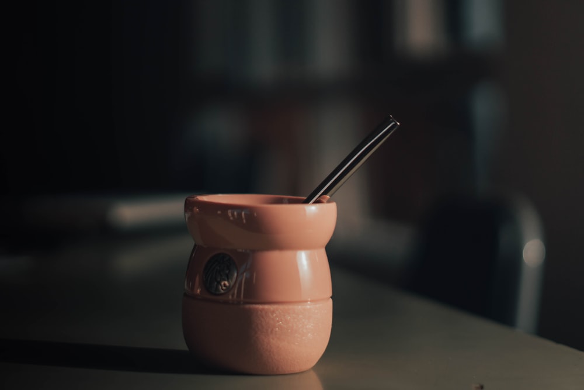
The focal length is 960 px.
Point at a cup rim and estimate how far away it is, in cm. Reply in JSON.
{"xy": [253, 200], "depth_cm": 56.9}
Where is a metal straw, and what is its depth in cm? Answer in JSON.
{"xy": [353, 161], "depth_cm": 53.7}
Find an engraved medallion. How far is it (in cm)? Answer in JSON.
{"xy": [219, 273], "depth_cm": 51.4}
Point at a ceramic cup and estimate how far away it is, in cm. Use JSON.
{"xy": [258, 282], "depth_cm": 51.0}
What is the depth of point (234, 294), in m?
0.510
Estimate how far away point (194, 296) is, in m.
0.526
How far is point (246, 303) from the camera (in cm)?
51.0
